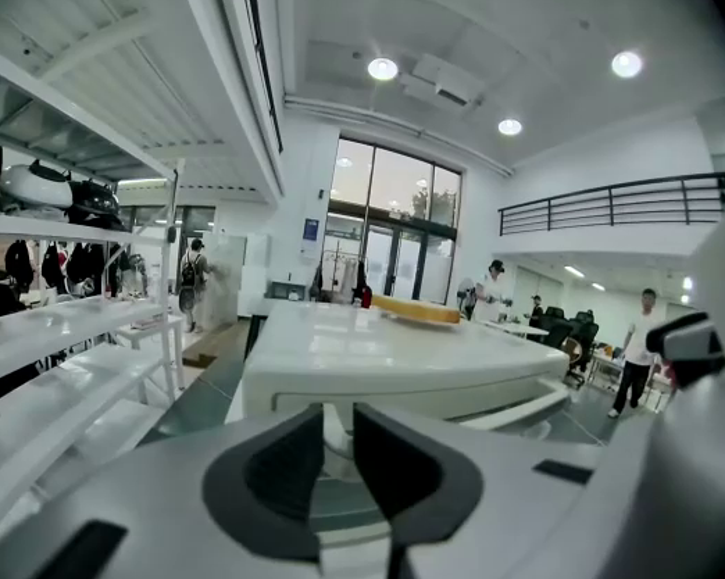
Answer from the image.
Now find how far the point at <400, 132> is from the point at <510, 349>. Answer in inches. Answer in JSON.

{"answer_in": 229.4}

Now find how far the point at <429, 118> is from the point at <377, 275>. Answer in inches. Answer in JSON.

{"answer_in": 159.5}

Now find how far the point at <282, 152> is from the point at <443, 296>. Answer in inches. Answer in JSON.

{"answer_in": 207.4}

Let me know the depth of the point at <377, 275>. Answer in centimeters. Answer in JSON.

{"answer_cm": 501.8}

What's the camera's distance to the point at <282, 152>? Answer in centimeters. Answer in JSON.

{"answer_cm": 390.7}

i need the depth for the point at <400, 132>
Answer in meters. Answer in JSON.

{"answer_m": 4.482}

